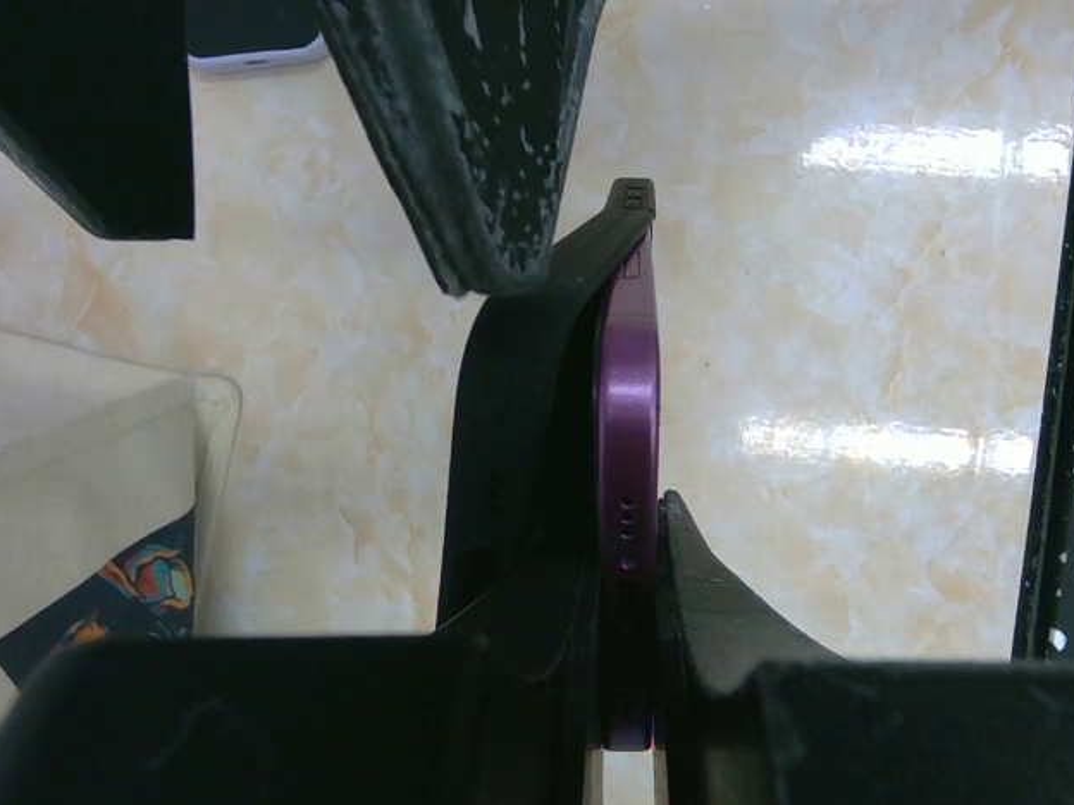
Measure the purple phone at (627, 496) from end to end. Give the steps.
Physical span ~ 7.7 cm
Opposite edges: (627, 257), (627, 749)
Apparent span = 749 - 257 = 492 px
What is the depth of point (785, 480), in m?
0.334
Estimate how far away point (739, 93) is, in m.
0.327
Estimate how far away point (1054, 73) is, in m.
0.312
